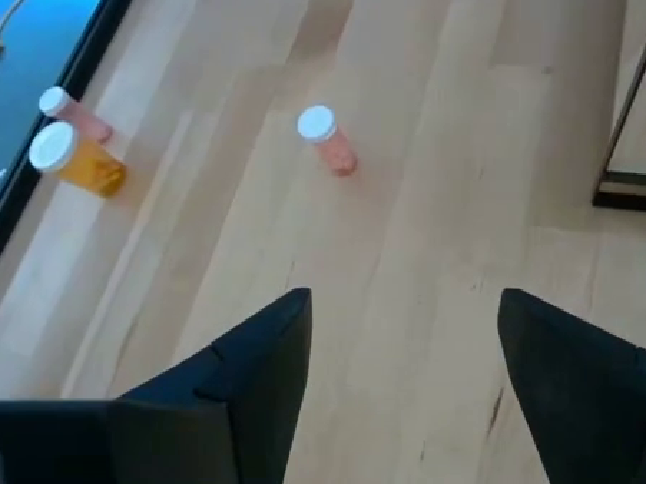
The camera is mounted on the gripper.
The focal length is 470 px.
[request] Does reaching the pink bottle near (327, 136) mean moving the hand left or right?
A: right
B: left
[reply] B: left
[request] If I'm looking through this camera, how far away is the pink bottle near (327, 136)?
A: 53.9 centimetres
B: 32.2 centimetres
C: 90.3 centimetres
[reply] B: 32.2 centimetres
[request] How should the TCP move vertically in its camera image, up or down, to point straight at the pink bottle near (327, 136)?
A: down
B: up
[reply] B: up
